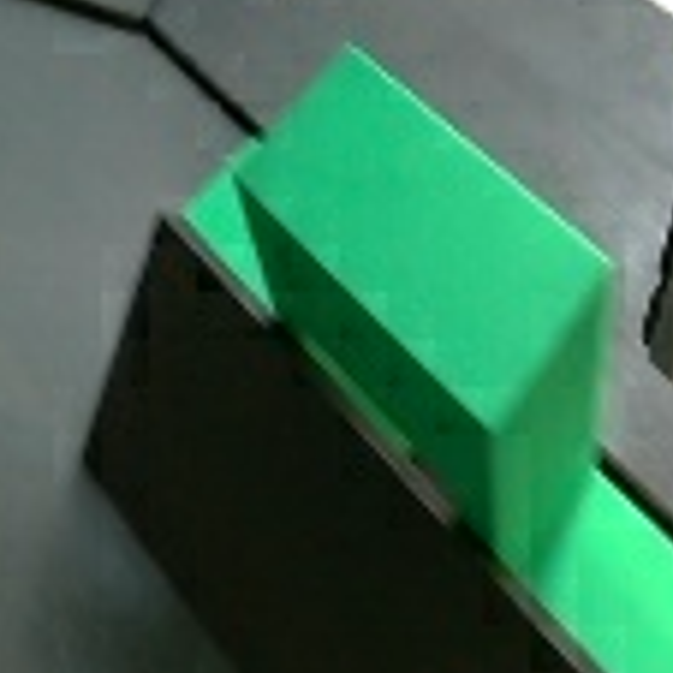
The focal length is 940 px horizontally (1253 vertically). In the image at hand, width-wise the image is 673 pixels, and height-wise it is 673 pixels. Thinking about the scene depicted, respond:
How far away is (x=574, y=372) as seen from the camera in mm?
151

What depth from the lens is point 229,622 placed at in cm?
19.3

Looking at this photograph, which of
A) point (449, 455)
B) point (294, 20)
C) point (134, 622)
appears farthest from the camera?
point (294, 20)

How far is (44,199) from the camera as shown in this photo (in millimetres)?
313

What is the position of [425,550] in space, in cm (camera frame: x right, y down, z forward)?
(1.6, 2.9, 16.6)

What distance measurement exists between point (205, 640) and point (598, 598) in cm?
8.0

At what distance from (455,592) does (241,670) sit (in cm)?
5.2

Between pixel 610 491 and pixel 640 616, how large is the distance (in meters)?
0.020

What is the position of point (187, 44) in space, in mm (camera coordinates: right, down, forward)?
(-82, -123, 528)

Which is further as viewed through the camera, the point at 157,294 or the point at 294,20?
the point at 294,20

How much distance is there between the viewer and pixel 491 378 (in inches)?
5.48

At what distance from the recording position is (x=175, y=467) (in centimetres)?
20.2

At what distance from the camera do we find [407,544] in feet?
0.554

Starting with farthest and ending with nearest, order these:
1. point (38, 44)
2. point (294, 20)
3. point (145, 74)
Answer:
1. point (294, 20)
2. point (145, 74)
3. point (38, 44)

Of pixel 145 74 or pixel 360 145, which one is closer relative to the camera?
pixel 360 145

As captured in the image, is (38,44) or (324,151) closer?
(324,151)

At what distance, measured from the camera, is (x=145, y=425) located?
20.7cm

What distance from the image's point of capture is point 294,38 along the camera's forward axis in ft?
1.702

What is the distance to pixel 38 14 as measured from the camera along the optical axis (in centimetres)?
46.8

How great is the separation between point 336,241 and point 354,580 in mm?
50

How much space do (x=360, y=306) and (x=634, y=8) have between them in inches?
15.81

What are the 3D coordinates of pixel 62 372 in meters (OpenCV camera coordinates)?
(-0.069, 0.007, 0.243)

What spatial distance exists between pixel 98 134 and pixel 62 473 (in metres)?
0.194
